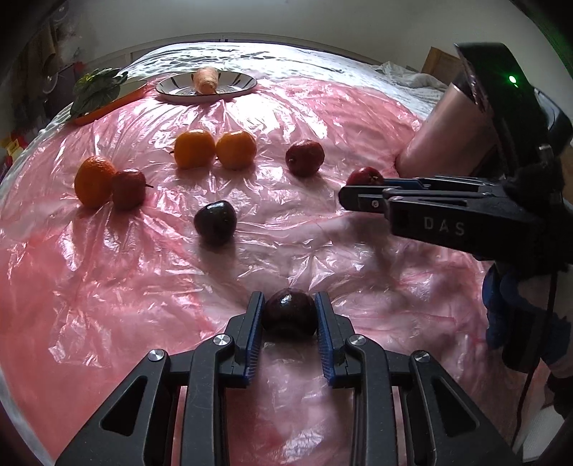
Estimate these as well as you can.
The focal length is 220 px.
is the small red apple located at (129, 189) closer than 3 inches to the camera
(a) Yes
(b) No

(b)

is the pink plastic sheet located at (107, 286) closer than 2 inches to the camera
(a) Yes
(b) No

(b)

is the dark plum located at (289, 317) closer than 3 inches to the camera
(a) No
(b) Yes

(a)

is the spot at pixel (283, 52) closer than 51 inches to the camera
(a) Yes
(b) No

(a)

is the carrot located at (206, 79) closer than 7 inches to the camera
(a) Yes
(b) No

(b)

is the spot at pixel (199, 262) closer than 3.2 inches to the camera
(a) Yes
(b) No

(b)

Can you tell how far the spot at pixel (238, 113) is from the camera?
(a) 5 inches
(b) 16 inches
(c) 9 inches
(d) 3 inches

(c)

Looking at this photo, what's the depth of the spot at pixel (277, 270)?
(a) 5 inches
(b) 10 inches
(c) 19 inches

(a)

